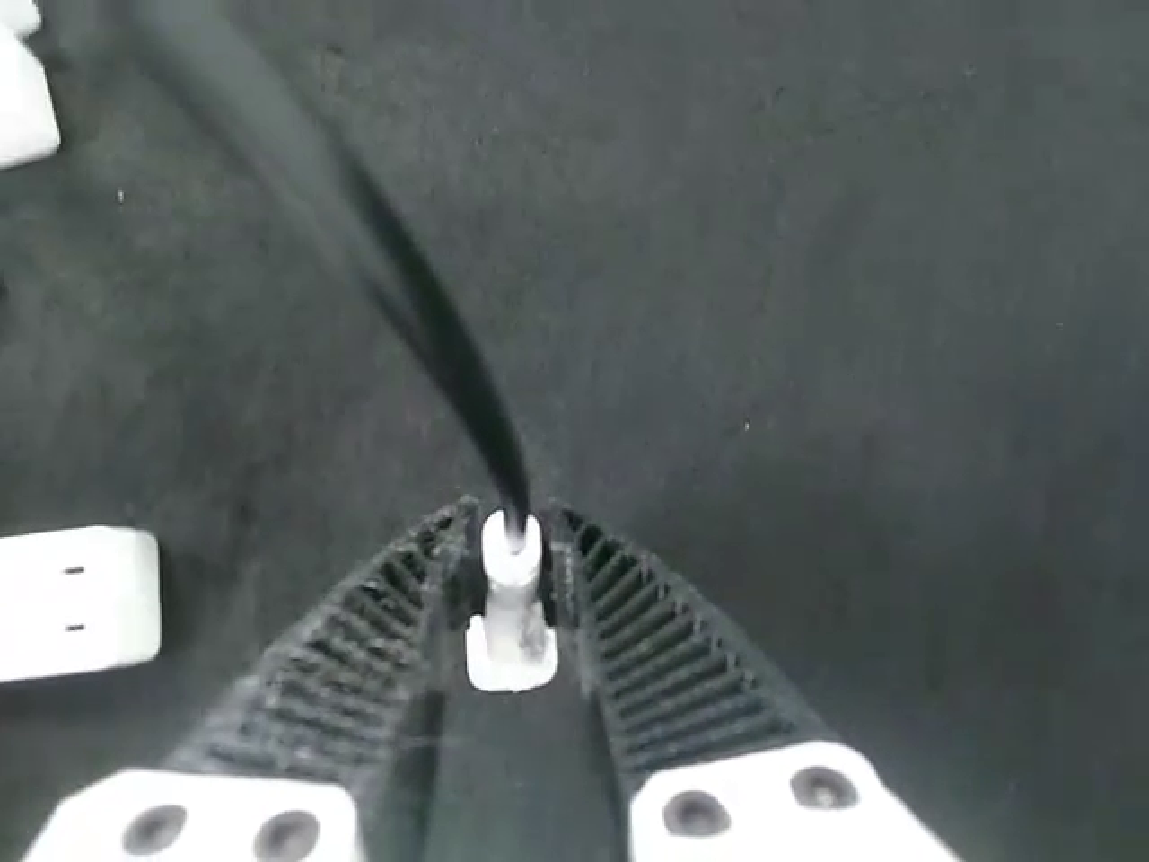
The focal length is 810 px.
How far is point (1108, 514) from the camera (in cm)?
19.5
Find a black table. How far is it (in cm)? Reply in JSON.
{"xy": [862, 268], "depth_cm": 20.7}
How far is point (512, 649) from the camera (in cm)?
13.3
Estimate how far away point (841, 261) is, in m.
0.21
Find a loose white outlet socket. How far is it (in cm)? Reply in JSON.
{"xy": [72, 604], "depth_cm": 17.0}
